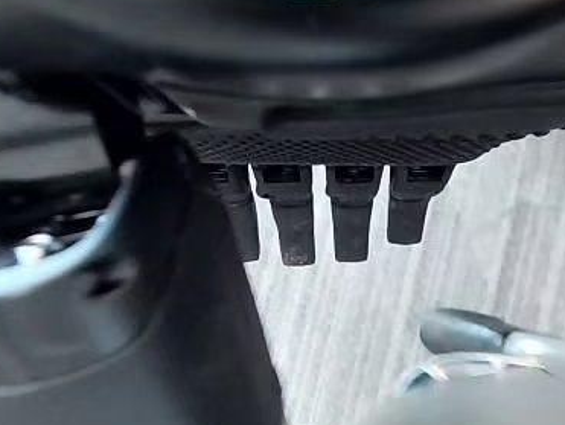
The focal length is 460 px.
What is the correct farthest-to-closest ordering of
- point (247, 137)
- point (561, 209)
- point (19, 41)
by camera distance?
point (561, 209) → point (247, 137) → point (19, 41)

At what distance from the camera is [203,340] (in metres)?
0.062

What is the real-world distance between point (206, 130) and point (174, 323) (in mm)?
31

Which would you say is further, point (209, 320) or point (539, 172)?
point (539, 172)

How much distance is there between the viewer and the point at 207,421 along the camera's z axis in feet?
0.207

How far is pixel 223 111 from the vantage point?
0.215 feet

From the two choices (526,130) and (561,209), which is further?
(561,209)

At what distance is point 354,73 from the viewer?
0.186ft

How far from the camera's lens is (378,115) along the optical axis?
66mm

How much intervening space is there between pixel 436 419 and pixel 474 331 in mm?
537

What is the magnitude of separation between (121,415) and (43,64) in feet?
0.135

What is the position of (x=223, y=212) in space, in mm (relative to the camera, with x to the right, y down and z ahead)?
(-9, 0, 73)

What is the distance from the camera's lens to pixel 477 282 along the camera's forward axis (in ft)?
2.010

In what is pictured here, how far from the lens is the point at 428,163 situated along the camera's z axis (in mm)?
97

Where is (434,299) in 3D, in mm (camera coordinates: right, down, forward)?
(219, 125, 635)

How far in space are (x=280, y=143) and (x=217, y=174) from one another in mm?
27

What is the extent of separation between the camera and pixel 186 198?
0.066 meters

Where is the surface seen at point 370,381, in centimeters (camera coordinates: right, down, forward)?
(13.2, 25.4, 67.3)

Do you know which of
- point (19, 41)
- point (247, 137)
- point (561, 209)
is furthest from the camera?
point (561, 209)

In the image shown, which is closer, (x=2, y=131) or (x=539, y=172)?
(x=2, y=131)

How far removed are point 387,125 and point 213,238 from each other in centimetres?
3.1

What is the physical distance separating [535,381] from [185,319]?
0.352ft

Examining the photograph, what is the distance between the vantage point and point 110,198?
6.0 cm
